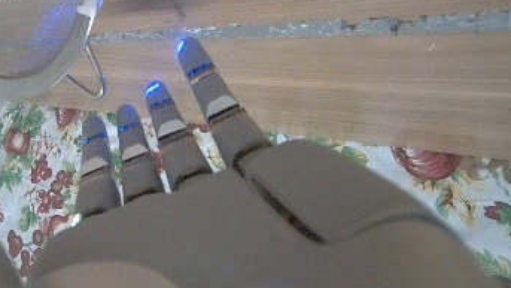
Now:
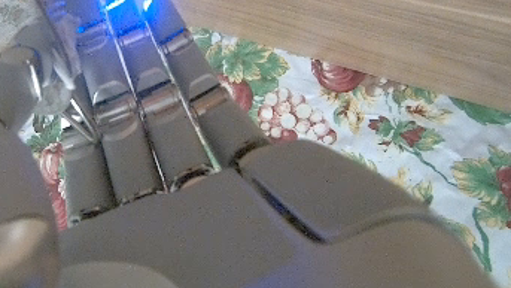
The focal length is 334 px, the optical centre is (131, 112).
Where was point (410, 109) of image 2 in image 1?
out of view
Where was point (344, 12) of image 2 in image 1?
[412, 108]
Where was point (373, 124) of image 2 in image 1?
[490, 212]
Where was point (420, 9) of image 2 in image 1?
[498, 99]
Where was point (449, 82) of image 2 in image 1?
out of view
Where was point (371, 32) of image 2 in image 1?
[450, 120]
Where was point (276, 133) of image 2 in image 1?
hidden
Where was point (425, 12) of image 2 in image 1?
[504, 101]
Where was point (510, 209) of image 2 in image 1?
out of view
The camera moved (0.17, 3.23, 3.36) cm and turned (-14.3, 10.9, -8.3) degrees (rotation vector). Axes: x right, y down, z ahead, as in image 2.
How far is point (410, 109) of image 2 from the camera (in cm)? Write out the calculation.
In image 1: out of view, so can't triangulate
Depth by eye ≈ 38.5 cm
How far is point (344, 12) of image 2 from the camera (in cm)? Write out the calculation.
In image 1: (412, 108)
Lens distortion: small, but non-square pixels can throw off triangulation
Depth by eye ≈ 30.3 cm
